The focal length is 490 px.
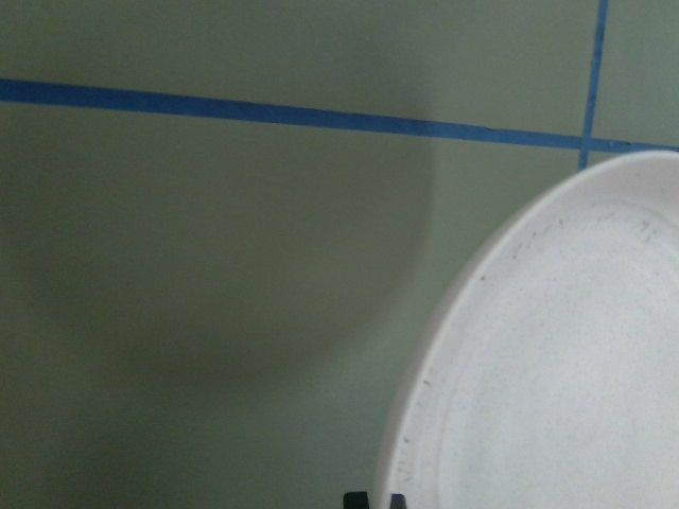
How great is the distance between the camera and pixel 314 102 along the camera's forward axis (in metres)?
0.285

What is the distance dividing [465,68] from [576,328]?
0.657 feet

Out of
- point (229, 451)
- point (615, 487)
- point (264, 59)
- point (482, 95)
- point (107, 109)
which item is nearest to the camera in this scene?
point (615, 487)

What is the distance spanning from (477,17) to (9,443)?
0.367 m

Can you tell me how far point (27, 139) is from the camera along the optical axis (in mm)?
230

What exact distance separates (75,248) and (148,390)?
86 millimetres

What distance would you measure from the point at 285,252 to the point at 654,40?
35.1 cm

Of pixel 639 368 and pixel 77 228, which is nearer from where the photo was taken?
pixel 639 368

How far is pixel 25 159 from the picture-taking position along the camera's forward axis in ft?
0.760

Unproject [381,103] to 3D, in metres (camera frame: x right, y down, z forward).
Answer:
(0.025, -0.095, 0.303)

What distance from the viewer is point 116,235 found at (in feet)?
0.827

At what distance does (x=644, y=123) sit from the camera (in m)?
0.410

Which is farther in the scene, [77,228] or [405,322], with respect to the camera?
[405,322]

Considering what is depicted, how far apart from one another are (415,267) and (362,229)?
5.0 centimetres

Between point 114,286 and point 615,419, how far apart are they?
0.241 meters

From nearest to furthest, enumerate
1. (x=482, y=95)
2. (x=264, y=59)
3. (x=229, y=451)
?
(x=264, y=59), (x=229, y=451), (x=482, y=95)

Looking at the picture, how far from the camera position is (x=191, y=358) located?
0.280 m

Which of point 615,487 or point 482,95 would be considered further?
point 482,95

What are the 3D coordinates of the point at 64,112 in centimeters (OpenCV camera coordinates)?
(-13.1, -6.9, 23.5)

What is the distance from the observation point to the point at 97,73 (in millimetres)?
237

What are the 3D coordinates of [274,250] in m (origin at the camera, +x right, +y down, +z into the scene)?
(-0.039, -0.004, 0.290)

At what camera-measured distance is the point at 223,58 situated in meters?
0.259

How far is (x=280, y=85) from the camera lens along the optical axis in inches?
10.81
